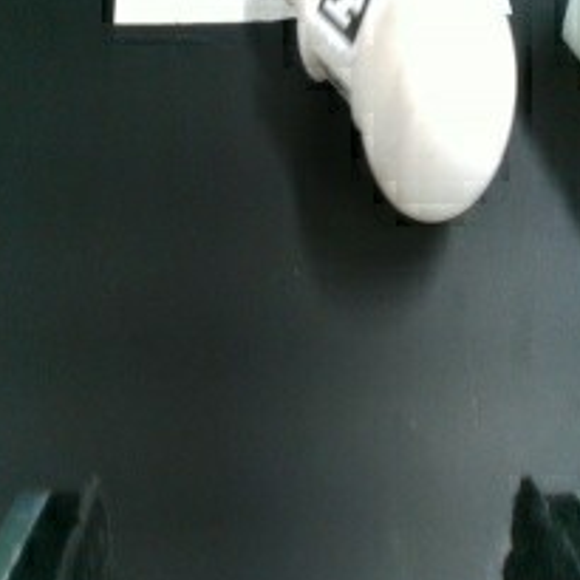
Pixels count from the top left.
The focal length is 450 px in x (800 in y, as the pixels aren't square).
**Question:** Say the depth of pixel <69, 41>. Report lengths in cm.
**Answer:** Around 21.5 cm

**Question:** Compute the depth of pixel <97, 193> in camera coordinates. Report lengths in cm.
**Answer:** Around 19.2 cm

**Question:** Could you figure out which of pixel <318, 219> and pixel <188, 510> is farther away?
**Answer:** Pixel <318, 219>

